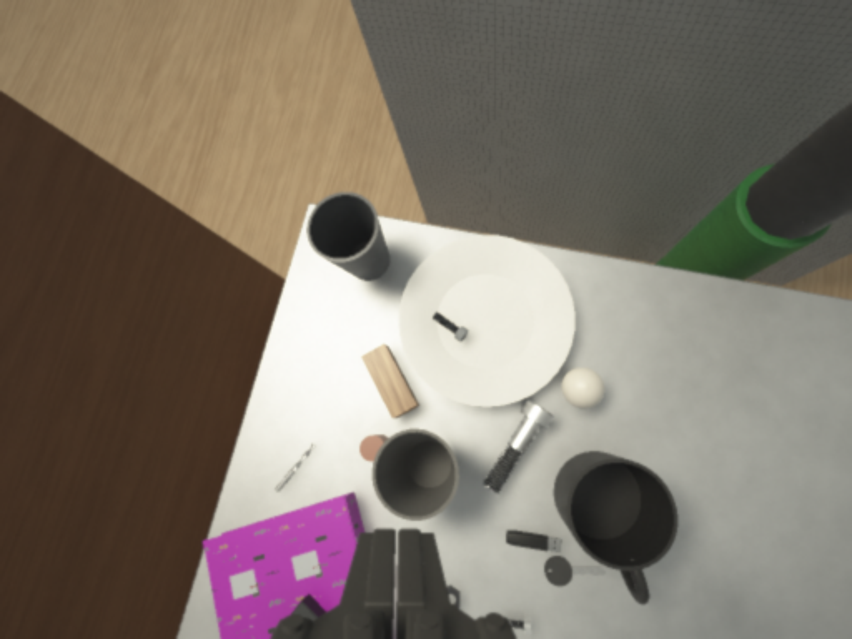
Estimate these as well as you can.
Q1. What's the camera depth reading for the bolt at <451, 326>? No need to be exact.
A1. Around 50 cm.

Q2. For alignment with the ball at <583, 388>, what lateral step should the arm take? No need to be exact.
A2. Around 17 cm right.

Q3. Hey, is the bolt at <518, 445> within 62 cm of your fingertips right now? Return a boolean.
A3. True

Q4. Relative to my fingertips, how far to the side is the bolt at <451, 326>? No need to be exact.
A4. About 5 cm right.

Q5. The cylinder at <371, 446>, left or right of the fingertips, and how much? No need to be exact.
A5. 3 cm left, more or less.

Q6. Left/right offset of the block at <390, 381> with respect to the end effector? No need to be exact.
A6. Roughly 1 cm left.

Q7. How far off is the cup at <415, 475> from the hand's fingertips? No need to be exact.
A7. 34 cm, roughly.

